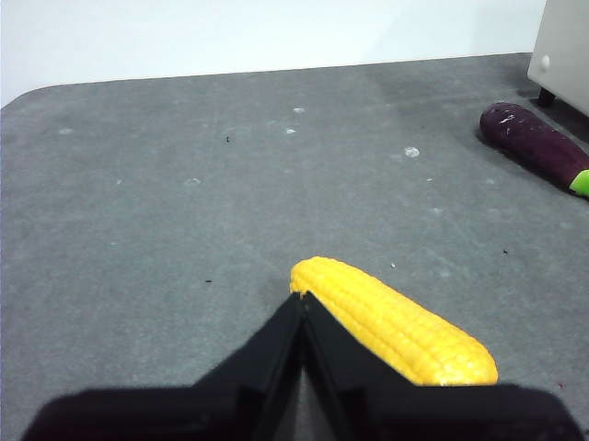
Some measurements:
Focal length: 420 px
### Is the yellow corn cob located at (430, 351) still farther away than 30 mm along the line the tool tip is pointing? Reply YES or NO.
YES.

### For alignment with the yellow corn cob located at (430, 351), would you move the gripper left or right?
right

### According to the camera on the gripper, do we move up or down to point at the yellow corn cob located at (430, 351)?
down

